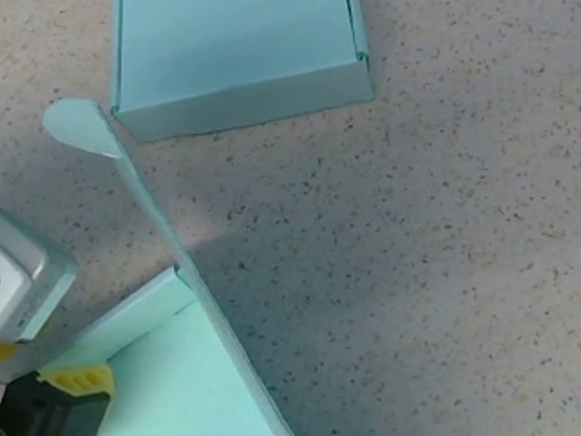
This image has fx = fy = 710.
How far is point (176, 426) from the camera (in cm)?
36.3
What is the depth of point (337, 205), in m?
0.396
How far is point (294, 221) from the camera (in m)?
0.399
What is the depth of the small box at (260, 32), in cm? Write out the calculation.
Real span ≈ 15.1 cm
Edge pixels: (113, 64), (361, 11)
Apparent span = sqrt((361 - 113)^2 + (64 - 11)^2) = 254 px
Distance from the camera = focal length * real span / apparent span = 710 * 15.1 / 254 = 42.2 cm
